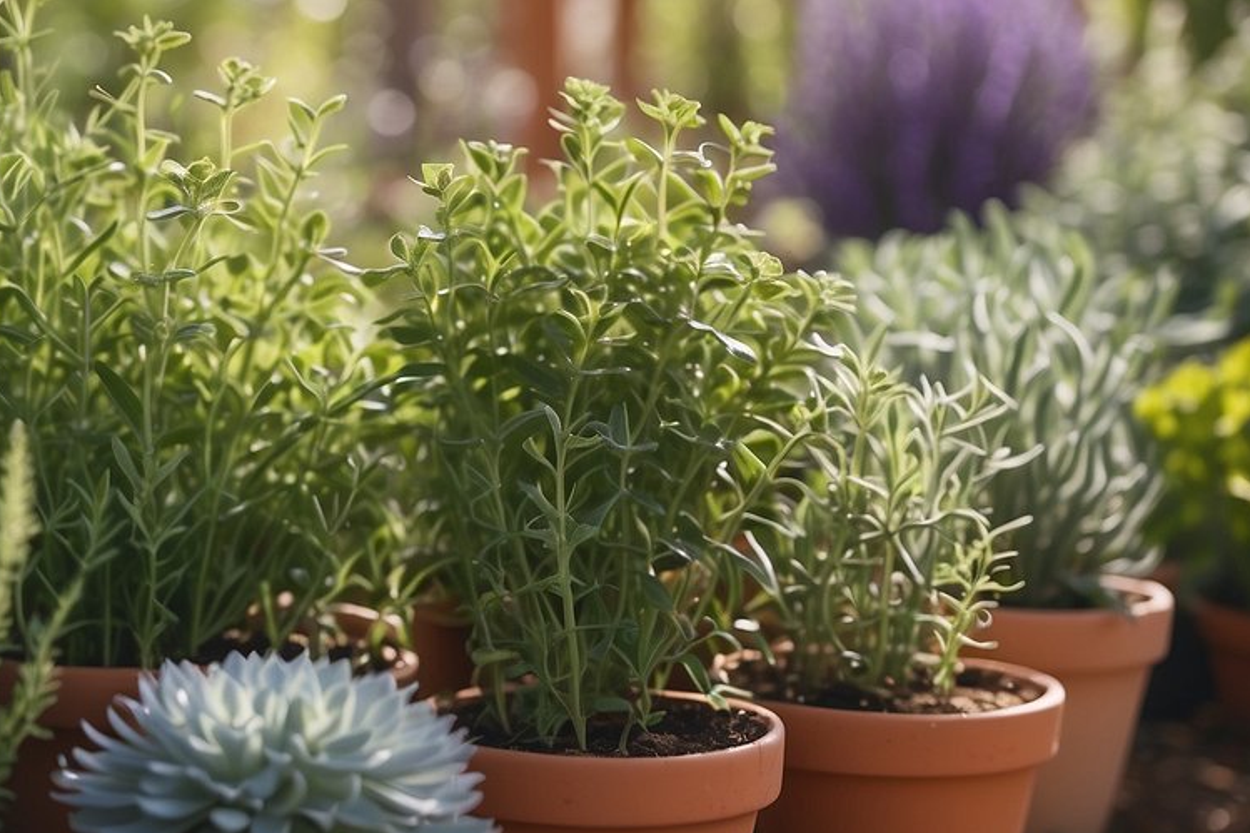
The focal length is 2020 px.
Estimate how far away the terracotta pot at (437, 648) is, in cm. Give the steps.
Edges: (437, 598), (445, 697)
Physical size ≈ 12.3 cm
Size in pixels = √((445 - 437)² + (697 - 598)²) = 99 px
Distance from the camera = focal length × physical size / size in pixels = 2020 × 12.3 / 99 = 251.0 cm
